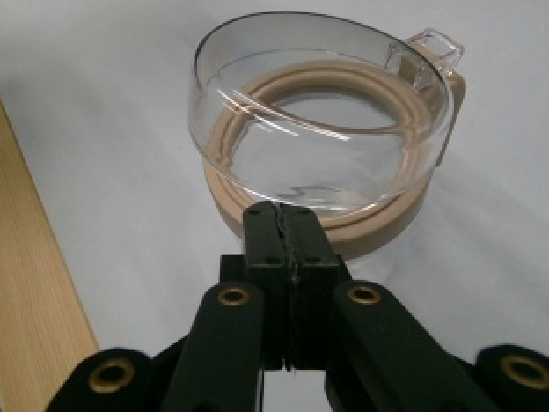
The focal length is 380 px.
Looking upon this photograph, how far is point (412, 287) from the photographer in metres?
0.20

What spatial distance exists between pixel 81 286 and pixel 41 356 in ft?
0.15

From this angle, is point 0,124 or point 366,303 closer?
point 366,303

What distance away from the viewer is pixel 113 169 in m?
0.26

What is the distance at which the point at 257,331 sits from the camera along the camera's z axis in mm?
61

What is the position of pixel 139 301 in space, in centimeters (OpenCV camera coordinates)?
(-7.6, 5.4, 21.0)

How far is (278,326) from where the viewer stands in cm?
7.8

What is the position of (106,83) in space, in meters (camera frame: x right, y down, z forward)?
(-0.138, -0.100, 0.303)

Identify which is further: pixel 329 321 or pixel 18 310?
pixel 18 310

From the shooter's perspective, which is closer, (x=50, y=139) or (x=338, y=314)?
(x=338, y=314)

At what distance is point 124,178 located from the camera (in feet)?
0.83

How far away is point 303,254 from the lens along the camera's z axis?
79mm

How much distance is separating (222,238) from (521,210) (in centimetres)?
16.2

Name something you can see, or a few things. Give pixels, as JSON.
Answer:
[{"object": "tan ring", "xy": [370, 233]}, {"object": "clear glass lid", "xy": [321, 108]}]

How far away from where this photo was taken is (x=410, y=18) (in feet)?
0.97

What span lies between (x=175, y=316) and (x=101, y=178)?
0.12m

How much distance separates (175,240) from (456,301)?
0.506 feet

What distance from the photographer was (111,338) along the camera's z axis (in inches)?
7.91
